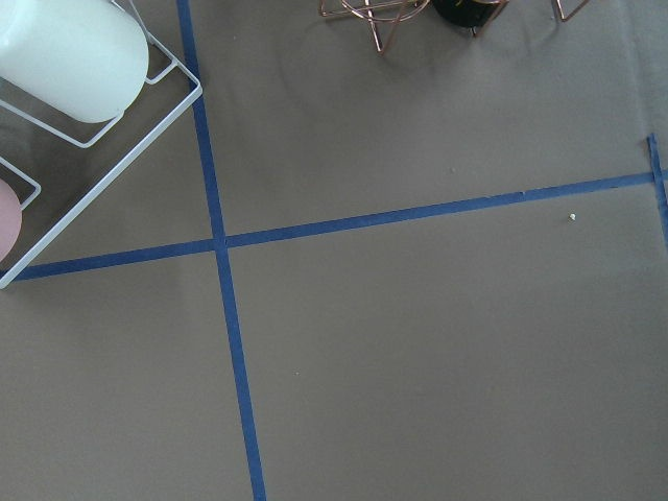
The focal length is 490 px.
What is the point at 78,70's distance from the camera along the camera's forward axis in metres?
0.276

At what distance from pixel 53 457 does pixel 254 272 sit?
0.681 ft

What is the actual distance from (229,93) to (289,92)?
5.0 centimetres

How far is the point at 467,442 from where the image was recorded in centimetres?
41.2

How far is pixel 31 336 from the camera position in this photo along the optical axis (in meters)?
0.374

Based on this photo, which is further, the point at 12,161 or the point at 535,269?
the point at 535,269

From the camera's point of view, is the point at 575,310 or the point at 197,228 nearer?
the point at 197,228

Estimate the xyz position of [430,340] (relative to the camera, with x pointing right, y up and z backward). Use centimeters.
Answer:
(8.2, -7.4, -41.3)

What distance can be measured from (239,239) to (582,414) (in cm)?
33.5

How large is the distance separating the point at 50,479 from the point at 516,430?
378 millimetres

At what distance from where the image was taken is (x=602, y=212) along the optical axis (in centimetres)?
44.0

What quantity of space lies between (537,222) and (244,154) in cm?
26.2

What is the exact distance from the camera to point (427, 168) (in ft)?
1.384

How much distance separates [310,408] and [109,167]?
0.831ft

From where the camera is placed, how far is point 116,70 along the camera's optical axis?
292 millimetres

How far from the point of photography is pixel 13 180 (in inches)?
14.78

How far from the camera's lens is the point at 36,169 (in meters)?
0.380

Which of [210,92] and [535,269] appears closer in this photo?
[210,92]

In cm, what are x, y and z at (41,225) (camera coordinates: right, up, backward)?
(-22.9, 2.1, -37.9)

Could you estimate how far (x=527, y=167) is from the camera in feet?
1.422

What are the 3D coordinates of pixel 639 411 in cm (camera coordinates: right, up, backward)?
(27.3, -14.2, -43.3)
